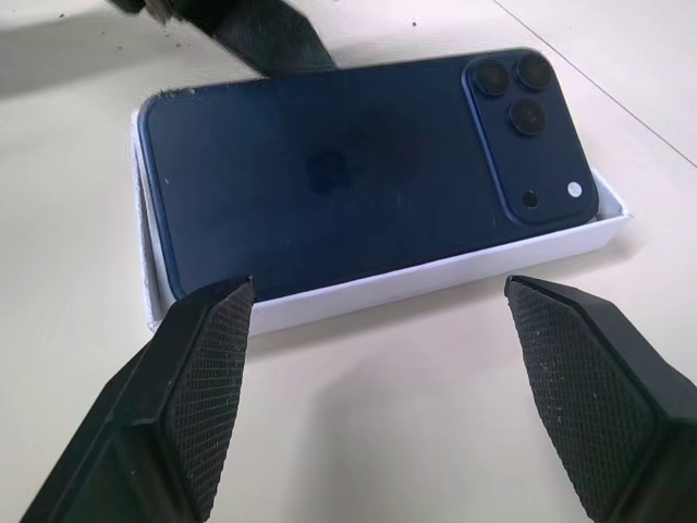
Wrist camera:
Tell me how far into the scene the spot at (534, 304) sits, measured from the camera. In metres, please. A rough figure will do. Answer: 0.09 metres
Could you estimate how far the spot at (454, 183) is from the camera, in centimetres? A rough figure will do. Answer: 16 centimetres
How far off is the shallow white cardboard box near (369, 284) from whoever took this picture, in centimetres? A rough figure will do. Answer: 14 centimetres
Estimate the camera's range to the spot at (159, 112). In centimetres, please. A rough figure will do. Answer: 14 centimetres
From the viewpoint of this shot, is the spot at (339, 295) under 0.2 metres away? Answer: Yes
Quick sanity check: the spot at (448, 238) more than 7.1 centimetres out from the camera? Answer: Yes
